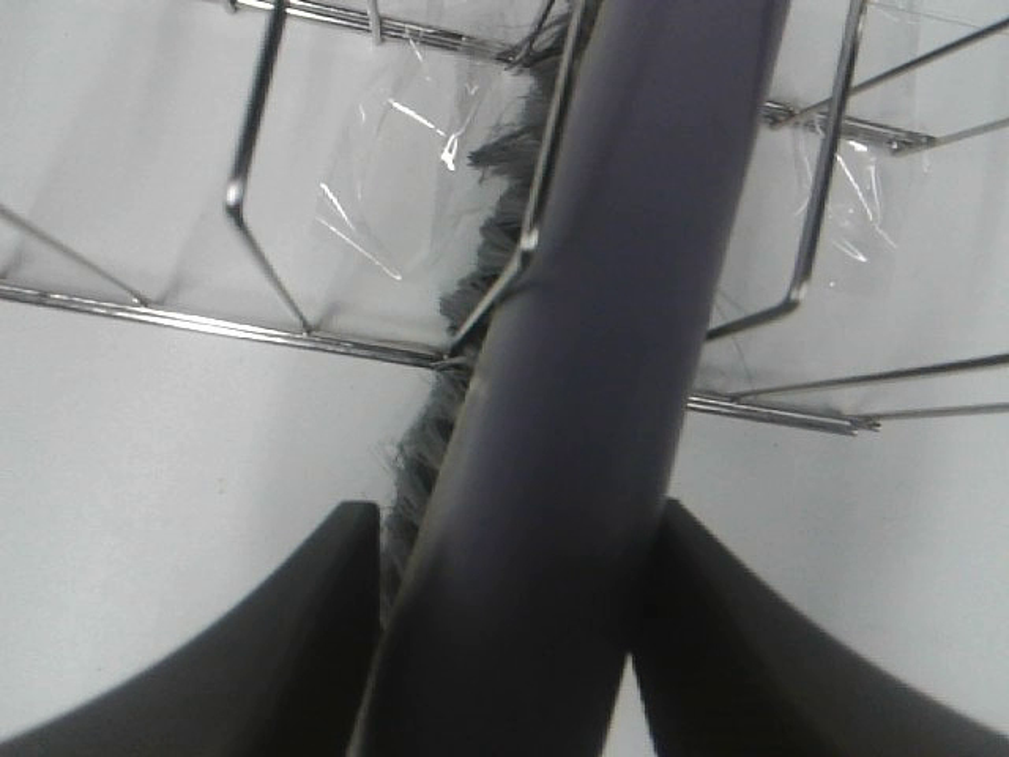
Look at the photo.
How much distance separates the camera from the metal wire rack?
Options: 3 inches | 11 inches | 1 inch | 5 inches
5 inches
